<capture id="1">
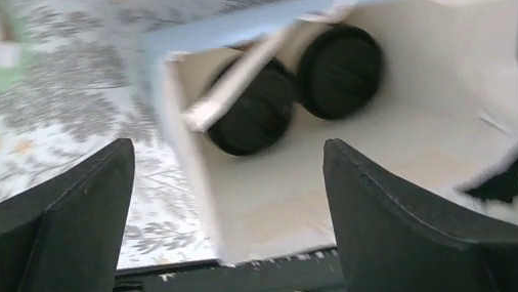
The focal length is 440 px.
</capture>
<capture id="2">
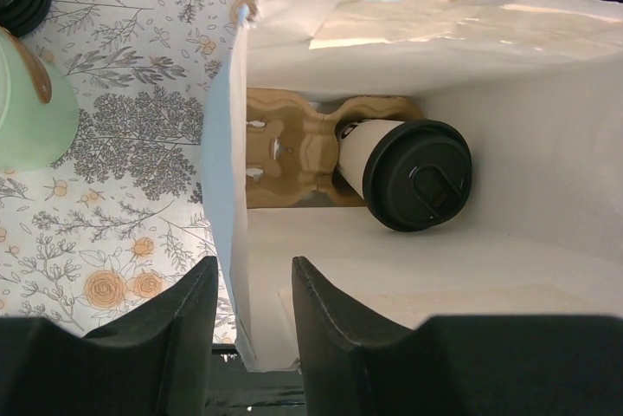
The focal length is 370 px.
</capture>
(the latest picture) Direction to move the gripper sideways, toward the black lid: right.
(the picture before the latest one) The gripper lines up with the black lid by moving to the right.
